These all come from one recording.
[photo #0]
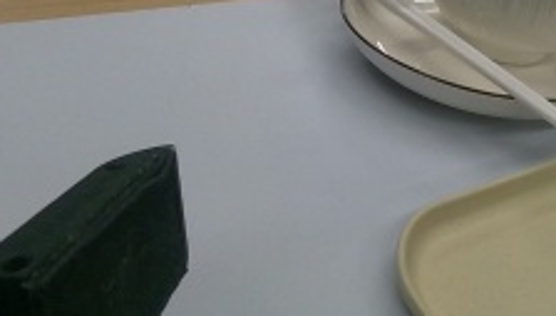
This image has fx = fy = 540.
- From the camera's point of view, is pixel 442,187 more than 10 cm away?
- Yes
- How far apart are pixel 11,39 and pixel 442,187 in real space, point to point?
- Around 25.1 cm
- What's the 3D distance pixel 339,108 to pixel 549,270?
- Around 13.2 cm
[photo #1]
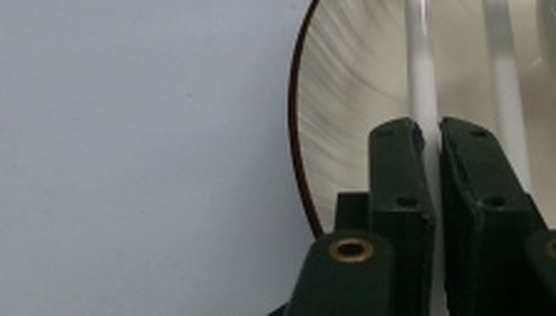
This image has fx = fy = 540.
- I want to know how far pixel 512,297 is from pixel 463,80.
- Around 9.2 cm
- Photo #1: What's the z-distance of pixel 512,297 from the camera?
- Around 7.2 cm
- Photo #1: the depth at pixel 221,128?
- Around 15.5 cm
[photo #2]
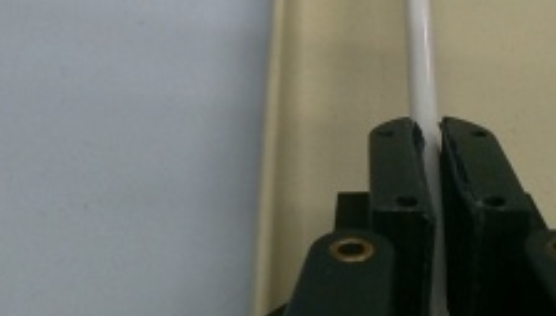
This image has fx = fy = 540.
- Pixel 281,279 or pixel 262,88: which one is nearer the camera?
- Pixel 281,279
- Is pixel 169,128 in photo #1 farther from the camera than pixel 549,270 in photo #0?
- No
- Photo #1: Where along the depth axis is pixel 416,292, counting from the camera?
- Around 7.7 cm
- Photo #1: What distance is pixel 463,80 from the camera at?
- Around 15.1 cm
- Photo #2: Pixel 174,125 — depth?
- Around 13.3 cm
